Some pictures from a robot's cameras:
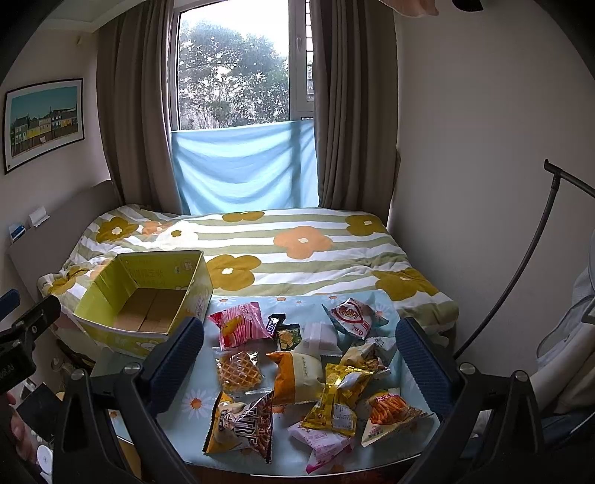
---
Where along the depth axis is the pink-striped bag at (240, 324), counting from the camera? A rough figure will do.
42 centimeters
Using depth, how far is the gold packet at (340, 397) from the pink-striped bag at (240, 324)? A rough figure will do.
23 centimeters
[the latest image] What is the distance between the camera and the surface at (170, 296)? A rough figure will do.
55 centimeters
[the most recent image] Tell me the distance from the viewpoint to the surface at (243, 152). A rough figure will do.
150 centimeters
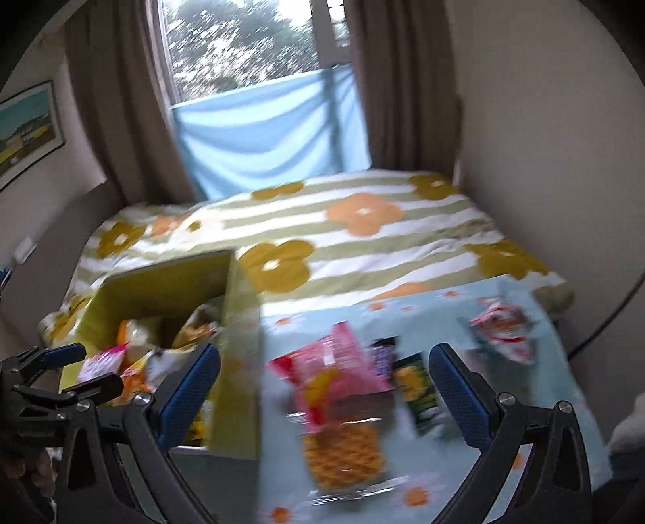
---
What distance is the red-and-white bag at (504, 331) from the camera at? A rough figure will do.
23 centimeters
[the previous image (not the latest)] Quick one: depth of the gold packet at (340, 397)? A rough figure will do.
28 centimeters
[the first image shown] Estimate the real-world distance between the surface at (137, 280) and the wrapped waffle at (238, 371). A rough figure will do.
44 centimeters
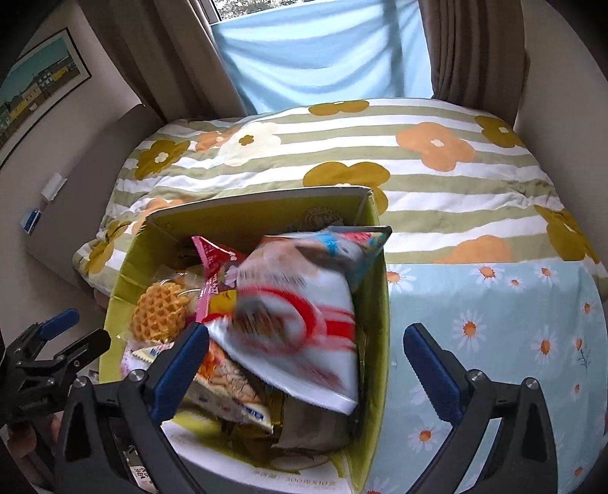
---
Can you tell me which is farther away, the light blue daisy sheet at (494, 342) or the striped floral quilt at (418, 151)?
the striped floral quilt
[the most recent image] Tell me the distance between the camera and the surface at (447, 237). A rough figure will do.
48 centimeters
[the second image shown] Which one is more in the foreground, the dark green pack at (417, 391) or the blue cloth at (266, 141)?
the dark green pack
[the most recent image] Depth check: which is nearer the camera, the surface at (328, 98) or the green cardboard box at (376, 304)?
the green cardboard box at (376, 304)
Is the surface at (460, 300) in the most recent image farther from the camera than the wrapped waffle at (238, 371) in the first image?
no
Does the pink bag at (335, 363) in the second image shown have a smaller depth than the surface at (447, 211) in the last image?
yes
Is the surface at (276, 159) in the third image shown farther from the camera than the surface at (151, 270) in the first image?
yes
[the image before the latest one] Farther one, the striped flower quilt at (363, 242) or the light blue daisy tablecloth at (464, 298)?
the striped flower quilt
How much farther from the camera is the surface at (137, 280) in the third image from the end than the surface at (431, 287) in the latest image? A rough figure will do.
29 centimeters
